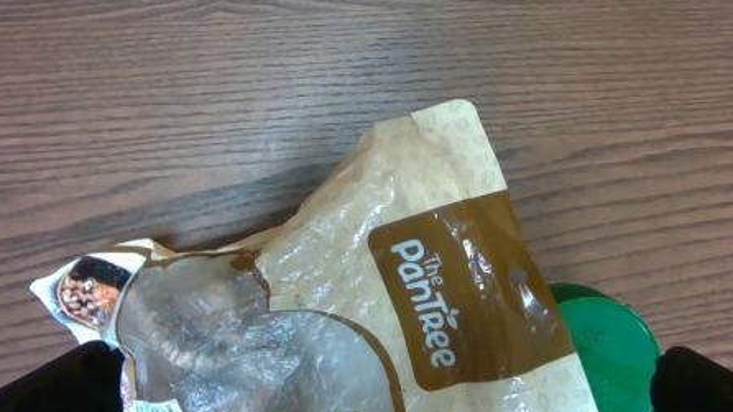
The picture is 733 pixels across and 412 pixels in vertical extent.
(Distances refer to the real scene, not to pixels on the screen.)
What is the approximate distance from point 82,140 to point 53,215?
0.040 meters

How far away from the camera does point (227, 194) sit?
0.906 feet

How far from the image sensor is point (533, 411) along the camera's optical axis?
0.660 ft

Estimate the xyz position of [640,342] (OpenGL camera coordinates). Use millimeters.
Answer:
(109, -54, -208)

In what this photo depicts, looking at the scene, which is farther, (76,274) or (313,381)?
(76,274)

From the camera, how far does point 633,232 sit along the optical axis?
0.289 m

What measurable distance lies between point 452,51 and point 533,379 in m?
0.167

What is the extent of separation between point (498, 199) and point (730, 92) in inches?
7.25

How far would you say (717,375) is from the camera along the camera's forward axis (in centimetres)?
7.7

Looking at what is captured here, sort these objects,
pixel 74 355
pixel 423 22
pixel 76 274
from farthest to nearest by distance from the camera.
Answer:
1. pixel 423 22
2. pixel 76 274
3. pixel 74 355

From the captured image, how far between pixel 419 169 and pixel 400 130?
2.0 centimetres

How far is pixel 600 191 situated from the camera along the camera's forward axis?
287 millimetres

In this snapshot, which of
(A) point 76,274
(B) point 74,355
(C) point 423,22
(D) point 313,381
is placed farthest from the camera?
(C) point 423,22

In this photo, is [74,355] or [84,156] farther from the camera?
[84,156]

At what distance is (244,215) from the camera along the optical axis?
277mm

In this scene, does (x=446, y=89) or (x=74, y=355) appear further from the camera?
(x=446, y=89)

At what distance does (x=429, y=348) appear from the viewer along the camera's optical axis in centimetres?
21.4

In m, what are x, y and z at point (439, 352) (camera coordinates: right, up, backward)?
(0.029, -0.058, -0.213)

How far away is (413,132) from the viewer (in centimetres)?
21.7

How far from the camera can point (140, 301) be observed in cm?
24.6

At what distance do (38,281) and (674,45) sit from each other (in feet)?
1.147

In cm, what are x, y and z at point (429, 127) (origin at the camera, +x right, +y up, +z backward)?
(2.7, 3.3, -21.8)

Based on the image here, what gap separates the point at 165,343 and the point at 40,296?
3.39 inches
